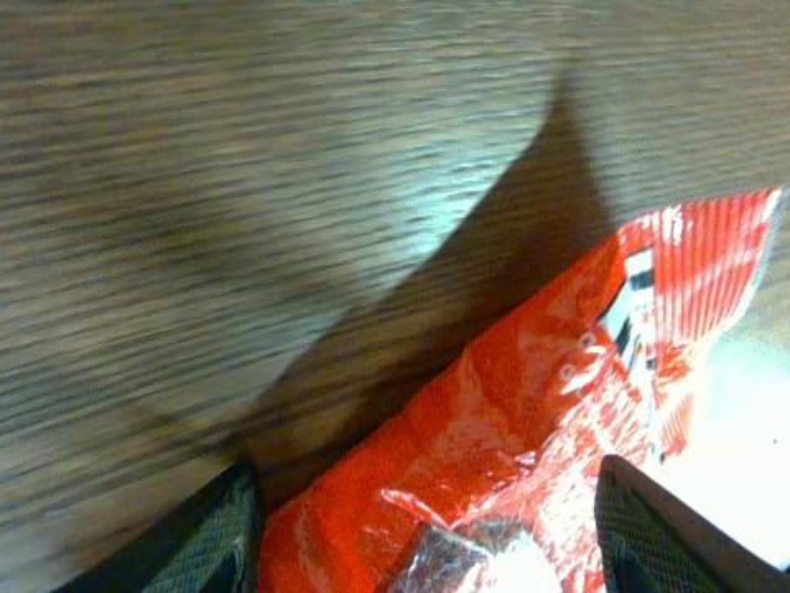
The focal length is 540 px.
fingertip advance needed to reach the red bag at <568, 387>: 1.0 centimeters
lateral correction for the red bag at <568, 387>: right
